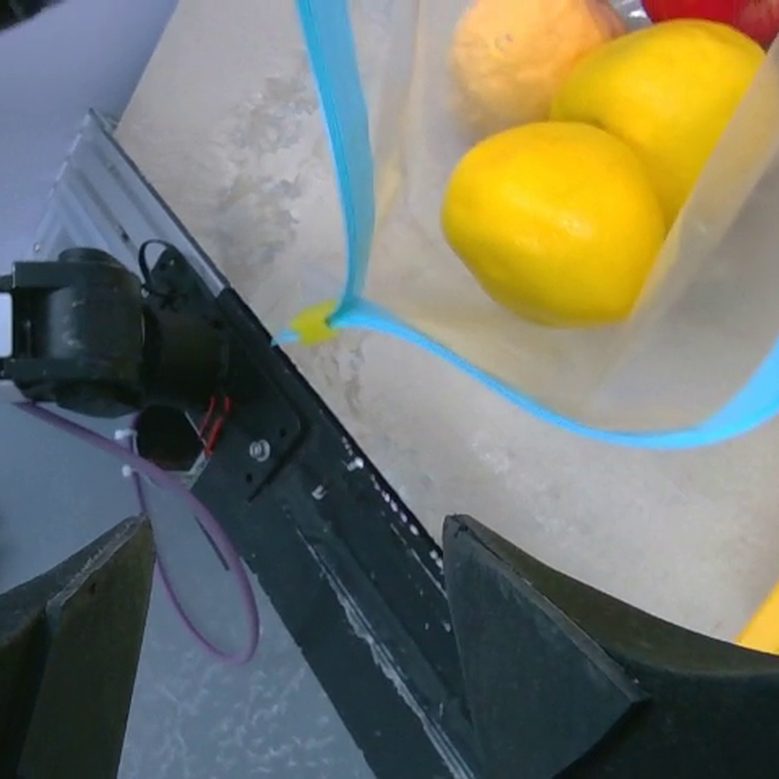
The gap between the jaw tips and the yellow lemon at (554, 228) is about 14.5 cm.
